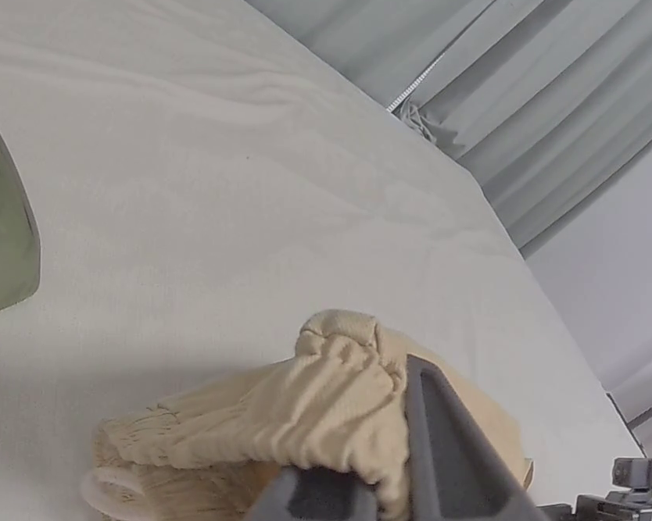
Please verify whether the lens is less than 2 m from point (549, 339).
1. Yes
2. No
1.

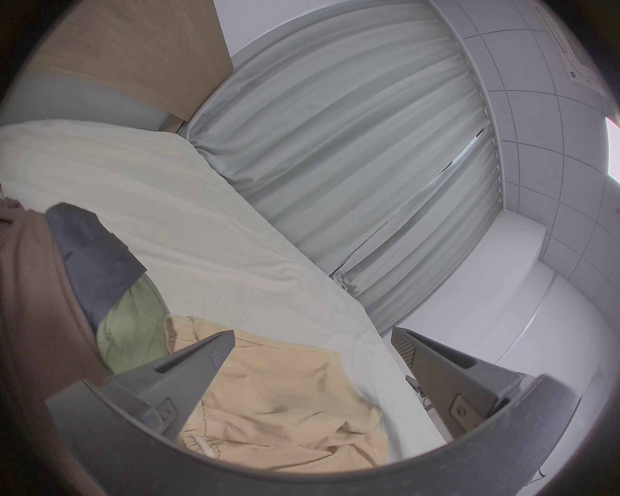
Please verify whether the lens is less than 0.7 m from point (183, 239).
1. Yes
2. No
1.

